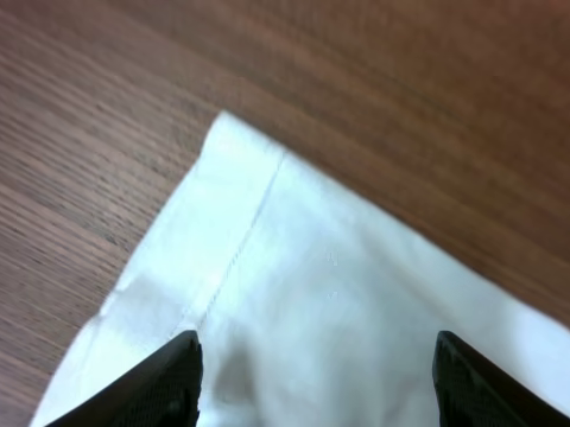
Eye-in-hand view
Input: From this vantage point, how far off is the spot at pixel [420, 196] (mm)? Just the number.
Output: 139
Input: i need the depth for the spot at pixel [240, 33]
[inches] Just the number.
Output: 5.7
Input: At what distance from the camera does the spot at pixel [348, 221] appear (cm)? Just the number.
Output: 13.5
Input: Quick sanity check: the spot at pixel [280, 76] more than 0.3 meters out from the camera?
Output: No
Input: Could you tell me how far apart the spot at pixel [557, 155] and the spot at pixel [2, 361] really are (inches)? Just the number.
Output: 8.2
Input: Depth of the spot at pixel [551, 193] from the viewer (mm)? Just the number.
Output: 141
